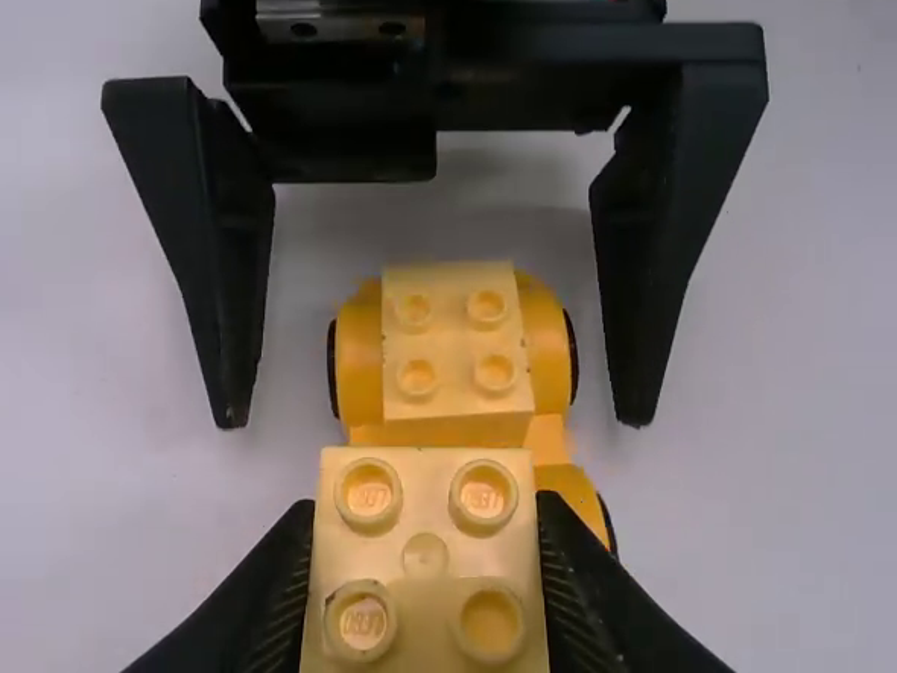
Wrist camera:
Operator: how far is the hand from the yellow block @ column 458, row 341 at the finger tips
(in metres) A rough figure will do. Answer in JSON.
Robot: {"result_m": 0.05}
